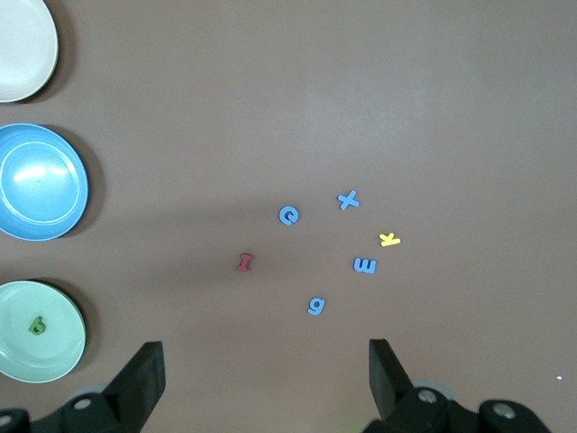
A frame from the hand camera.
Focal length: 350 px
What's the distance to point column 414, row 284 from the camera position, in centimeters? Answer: Approx. 62.4 cm
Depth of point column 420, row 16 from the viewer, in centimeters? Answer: Approx. 54.6 cm
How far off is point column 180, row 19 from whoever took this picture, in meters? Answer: Approx. 0.554 m
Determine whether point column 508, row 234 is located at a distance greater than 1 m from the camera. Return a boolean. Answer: False
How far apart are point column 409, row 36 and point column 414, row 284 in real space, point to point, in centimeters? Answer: Approx. 41.6 cm
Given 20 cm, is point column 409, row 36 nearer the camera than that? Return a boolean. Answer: False
